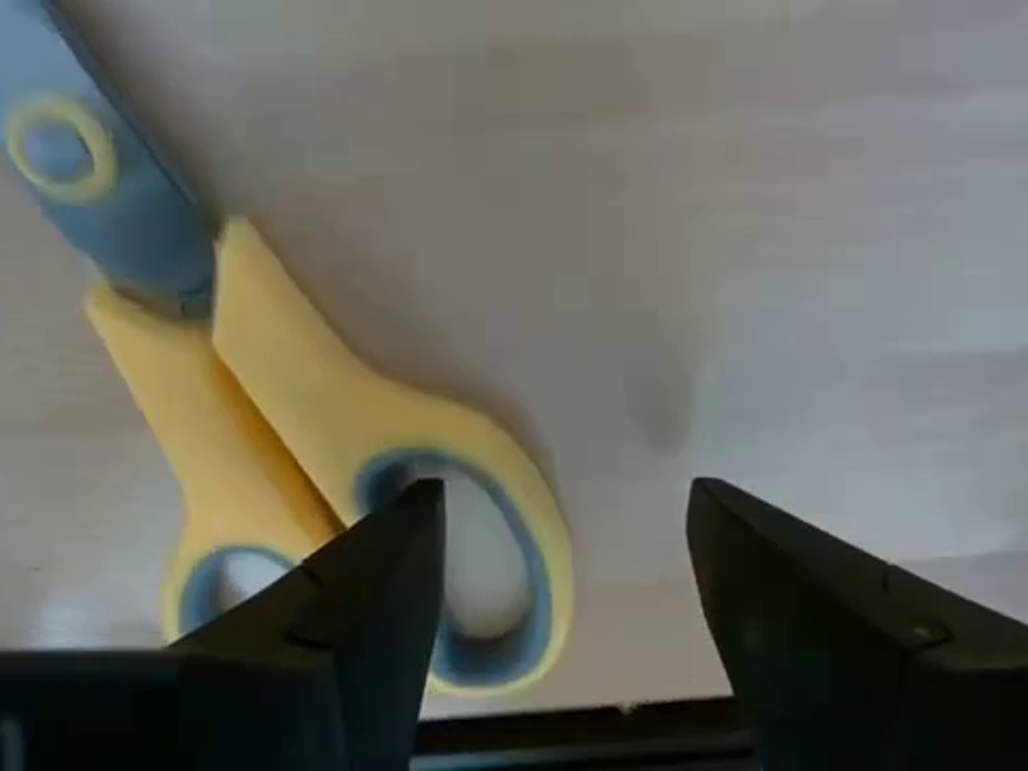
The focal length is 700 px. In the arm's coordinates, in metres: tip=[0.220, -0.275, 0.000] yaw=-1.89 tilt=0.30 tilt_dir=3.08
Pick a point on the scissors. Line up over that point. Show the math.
Scissors: pixel (294, 435)
Spot straight below the gripper: (551, 491)
Offset right in the picture ≈ -0.038 m
Offset up in the picture ≈ 0.017 m
Picture right, in the arm's axes = (cos(yaw), sin(yaw)) = (cos(-1.89), sin(-1.89)) = (-0.314, -0.949)
Picture up, in the arm's axes = (-sin(yaw), cos(yaw)) = (0.949, -0.314)
Move = offset right · picture right + offset up · picture up = -0.038 · (-0.314, -0.949) + 0.017 · (0.949, -0.314) = (0.028, 0.031) m
New position = tip + move = (0.220, -0.275) + (0.028, 0.031) = (0.248, -0.244) m
Length of the move = √(0.028² + 0.031²) = 0.042 m
Already lined up (within 0.02 m)? 0.042 ≥ 0.02, so no
